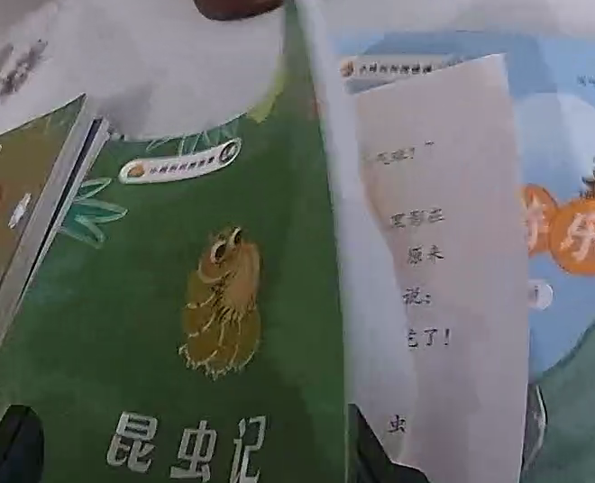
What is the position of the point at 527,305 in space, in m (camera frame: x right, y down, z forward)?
(0.056, 0.014, 0.125)

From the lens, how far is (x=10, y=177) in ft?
0.958

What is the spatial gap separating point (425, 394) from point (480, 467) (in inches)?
0.89

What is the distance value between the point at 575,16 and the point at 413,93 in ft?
0.252

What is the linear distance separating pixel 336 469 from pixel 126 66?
0.313 metres

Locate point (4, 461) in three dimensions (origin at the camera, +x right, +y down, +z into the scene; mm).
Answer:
(-51, 40, 84)

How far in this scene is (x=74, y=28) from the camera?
0.451 meters

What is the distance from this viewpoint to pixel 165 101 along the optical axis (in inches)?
11.43

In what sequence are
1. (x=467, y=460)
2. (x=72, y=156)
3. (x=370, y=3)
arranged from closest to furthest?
1. (x=467, y=460)
2. (x=370, y=3)
3. (x=72, y=156)

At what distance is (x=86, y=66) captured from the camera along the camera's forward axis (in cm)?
38.3

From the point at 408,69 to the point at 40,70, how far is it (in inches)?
15.30

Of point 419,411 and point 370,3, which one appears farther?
point 370,3

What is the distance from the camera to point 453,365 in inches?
5.00

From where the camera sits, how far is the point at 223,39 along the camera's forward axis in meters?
0.290

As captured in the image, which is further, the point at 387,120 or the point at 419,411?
the point at 387,120

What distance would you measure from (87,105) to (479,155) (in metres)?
0.215

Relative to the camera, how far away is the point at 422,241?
0.145m

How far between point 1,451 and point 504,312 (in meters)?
0.113

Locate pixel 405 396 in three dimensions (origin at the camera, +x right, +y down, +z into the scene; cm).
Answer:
(2.6, 3.6, 12.6)

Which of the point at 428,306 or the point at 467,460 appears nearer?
the point at 467,460

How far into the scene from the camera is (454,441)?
11.8 centimetres

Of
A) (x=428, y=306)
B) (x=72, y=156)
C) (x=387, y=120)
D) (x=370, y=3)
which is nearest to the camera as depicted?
(x=428, y=306)

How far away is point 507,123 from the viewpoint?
0.147m
